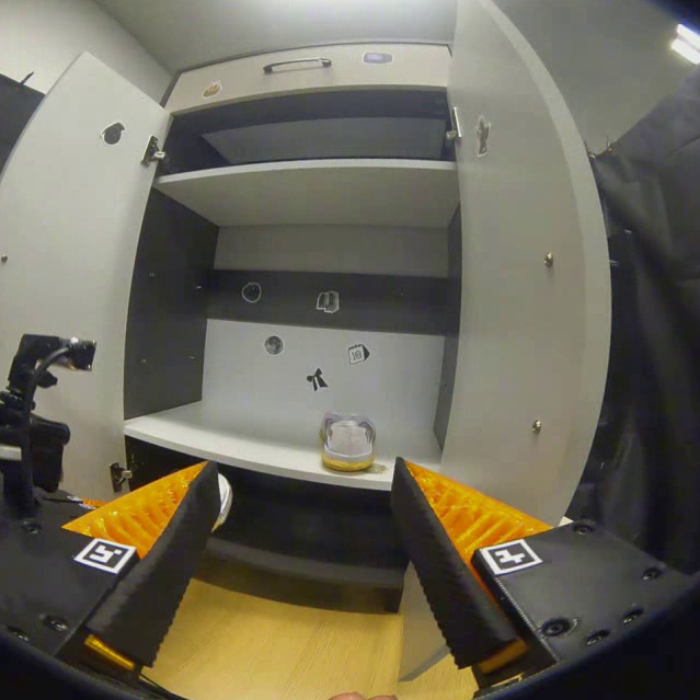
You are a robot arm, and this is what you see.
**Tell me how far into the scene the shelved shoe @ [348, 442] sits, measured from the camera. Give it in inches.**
15.7 inches

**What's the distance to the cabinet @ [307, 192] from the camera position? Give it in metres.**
0.525 metres

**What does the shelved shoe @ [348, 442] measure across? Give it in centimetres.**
6.7 centimetres

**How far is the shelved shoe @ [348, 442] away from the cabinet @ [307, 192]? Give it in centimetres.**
42.4 centimetres

